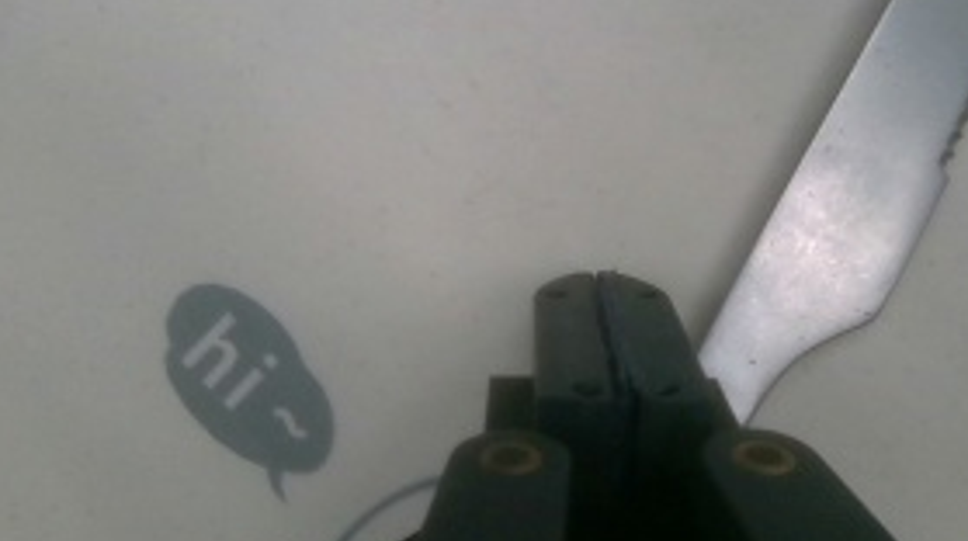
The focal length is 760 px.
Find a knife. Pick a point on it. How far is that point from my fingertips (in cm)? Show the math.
Where the fingertips would meet: at (585, 324), depth ~ 11.2 cm
Knife: at (841, 234), depth ~ 11.3 cm
Forward = object depth - fingertip depth = 11.3 - 11.2 = 0.1 cm
Right of the fingertips ~ 3.8 cm
Down from the fingertips ~ -1.4 cm
Total distance = sqrt(forward**2 + right**2 + down**2) = sqrt(0.1**2 + 3.8**2 + (-1.4)**2) = 4.1 cm
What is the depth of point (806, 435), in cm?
11.2
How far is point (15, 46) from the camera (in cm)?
11.4
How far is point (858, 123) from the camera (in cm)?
11.3
